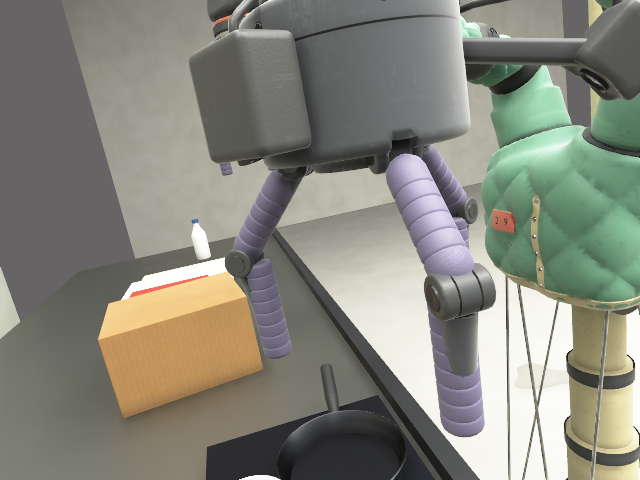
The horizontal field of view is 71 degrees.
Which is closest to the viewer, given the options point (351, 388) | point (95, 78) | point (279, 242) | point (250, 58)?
point (250, 58)

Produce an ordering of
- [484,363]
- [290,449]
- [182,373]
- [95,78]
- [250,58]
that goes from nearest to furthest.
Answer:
[250,58], [290,449], [182,373], [484,363], [95,78]

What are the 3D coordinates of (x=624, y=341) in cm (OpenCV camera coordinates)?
(61.8, 20.6, 90.4)

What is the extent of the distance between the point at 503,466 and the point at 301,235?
200.35 inches

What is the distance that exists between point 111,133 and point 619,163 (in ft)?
23.787

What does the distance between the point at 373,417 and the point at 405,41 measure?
63.7 cm

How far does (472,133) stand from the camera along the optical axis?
809.8 cm

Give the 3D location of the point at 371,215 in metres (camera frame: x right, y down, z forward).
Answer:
(0.829, -0.395, 7.170)

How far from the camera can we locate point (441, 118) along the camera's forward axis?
14.6 cm

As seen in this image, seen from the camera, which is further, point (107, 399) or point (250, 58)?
point (107, 399)

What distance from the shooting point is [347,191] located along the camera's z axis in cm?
777.1

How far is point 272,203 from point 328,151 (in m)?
0.056

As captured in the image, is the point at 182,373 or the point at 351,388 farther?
the point at 182,373

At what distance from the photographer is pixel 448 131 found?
0.149 m

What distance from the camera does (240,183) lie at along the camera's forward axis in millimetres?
7337

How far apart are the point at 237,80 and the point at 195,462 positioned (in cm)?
76.3

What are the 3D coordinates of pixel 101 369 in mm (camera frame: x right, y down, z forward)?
(-571, 339, 1164)

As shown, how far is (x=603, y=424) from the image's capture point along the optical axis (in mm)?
933

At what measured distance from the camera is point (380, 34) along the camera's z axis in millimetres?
134

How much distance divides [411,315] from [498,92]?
2.454 m

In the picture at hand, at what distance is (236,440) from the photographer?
73.2cm

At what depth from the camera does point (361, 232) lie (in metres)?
6.135
